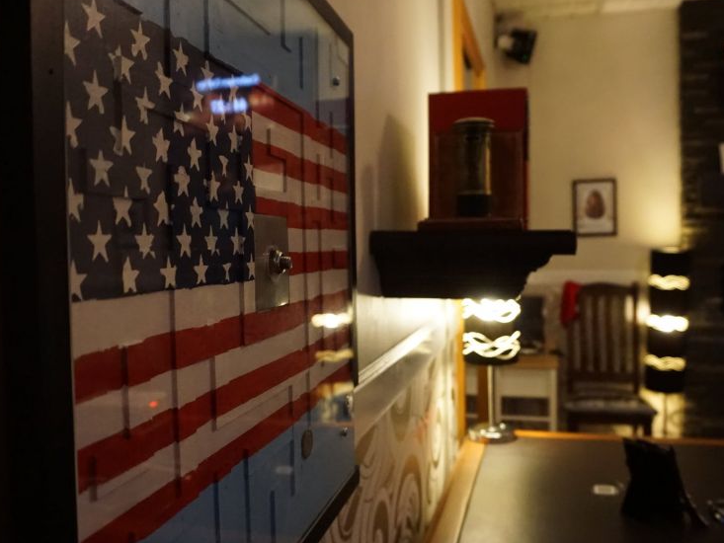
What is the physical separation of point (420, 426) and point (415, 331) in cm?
25

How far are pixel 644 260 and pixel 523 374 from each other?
129 cm

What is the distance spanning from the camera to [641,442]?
1.78 metres

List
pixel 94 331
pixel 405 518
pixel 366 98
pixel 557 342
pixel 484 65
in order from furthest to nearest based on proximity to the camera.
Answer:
pixel 557 342, pixel 484 65, pixel 405 518, pixel 366 98, pixel 94 331

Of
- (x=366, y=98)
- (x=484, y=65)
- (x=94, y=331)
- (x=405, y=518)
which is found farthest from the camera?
(x=484, y=65)

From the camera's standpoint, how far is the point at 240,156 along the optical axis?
0.72 m

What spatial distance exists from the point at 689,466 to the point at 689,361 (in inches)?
113

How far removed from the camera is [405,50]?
1739mm

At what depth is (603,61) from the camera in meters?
4.97

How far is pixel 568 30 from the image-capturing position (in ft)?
16.4

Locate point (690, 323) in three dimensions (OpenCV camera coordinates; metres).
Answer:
(2.13, 0.34, 4.72)

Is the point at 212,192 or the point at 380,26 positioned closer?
the point at 212,192

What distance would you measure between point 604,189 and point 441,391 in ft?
10.5

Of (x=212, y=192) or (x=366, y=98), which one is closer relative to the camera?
(x=212, y=192)

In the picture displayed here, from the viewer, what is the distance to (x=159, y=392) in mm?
578

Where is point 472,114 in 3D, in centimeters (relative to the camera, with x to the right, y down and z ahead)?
(26, -36, 168)

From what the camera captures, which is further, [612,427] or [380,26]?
[612,427]

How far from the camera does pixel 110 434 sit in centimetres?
51

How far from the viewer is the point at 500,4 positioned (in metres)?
4.80

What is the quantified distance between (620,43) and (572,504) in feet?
13.0

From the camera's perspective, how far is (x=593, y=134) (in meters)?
4.98

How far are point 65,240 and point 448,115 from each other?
1.35 metres

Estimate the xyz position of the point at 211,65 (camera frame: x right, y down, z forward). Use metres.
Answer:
(-0.14, -0.19, 0.67)
